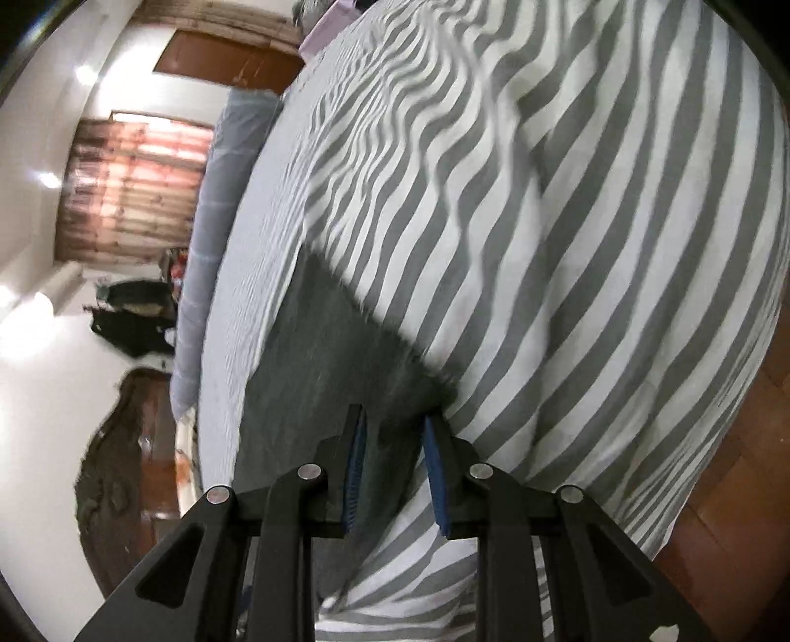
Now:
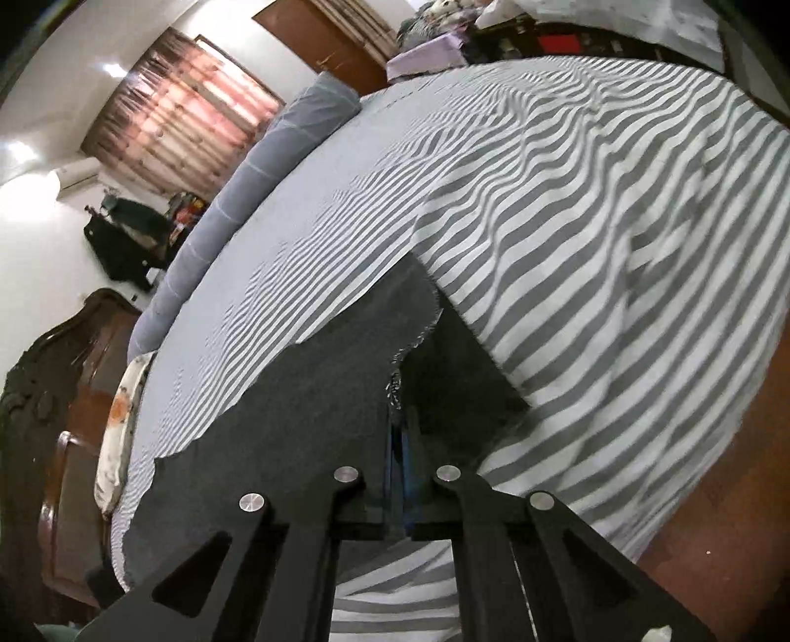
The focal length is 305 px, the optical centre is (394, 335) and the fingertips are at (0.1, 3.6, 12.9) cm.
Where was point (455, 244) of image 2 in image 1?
[342, 214]
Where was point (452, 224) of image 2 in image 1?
[336, 191]
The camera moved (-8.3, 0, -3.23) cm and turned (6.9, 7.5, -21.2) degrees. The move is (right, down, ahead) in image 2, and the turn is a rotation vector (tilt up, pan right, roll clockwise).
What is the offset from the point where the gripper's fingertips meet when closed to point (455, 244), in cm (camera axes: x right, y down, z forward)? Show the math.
Same point in image 1: (342, 214)
Lens distortion: small
Corrected for the turn = (342, 214) rotated by (-6.9, -7.5, 21.2) degrees = (344, 235)
Disparity in x = 344 - 455 = -111 px
Pixels from centre = 344 - 394 = -50 px
Depth = (focal length · move right - pixels from centre · move ahead) / disparity = (305 · (-8.3) - (-50) · (-3.23)) / (-111) = (-2531.5 - 161.5) / (-111) = -2693 / (-111) = 24.3 cm
Right of the camera ≈ 5.1 cm
Down from the camera ≈ -7.6 cm
Offset = (right, down, depth) - fingertips = (5.1, -7.6, 24.3) - (0.1, 3.6, 12.9) = (5.0, -11.2, 11.4) cm
Between the fingers? no
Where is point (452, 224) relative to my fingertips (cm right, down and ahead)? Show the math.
Same point in image 1: (336, 191)
Lens distortion: small
Corrected for the turn = (336, 191) rotated by (-6.9, -7.5, 21.2) degrees = (347, 213)
Disparity in x = 347 - 452 = -105 px
Pixels from centre = 347 - 394 = -47 px
Depth = (focal length · move right - pixels from centre · move ahead) / disparity = (305 · (-8.3) - (-47) · (-3.23)) / (-105) = (-2531.5 - 151.81) / (-105) = -2683.31 / (-105) = 25.6 cm
Right of the camera ≈ 5.2 cm
Down from the camera ≈ -9.9 cm
Offset = (right, down, depth) - fingertips = (5.2, -9.9, 25.6) - (0.1, 3.6, 12.9) = (5.1, -13.5, 12.7) cm
Between the fingers? no
